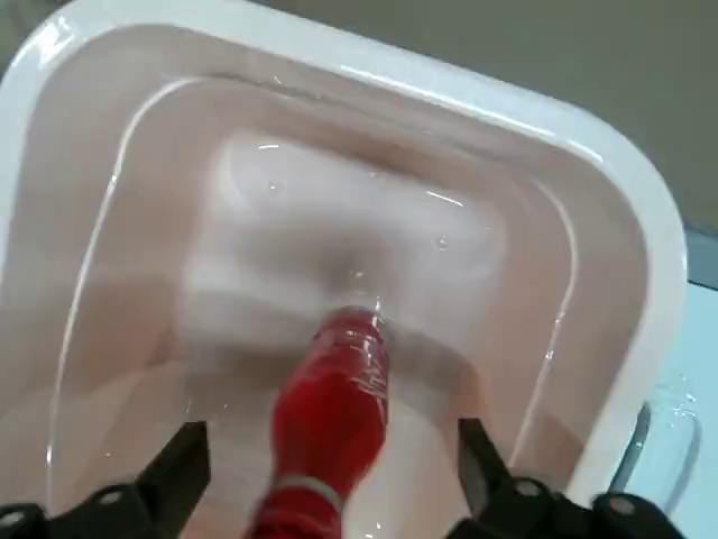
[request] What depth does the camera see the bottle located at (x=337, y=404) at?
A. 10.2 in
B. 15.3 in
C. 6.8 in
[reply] C
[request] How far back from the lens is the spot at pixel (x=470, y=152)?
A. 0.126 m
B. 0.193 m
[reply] B
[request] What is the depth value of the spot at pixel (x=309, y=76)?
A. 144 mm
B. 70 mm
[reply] A
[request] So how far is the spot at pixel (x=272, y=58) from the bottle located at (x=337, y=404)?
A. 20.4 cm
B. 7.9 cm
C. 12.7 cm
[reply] C
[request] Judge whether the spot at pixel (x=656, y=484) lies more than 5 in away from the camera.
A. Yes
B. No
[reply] A
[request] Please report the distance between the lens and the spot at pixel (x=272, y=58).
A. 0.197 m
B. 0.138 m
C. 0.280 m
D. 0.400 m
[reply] B
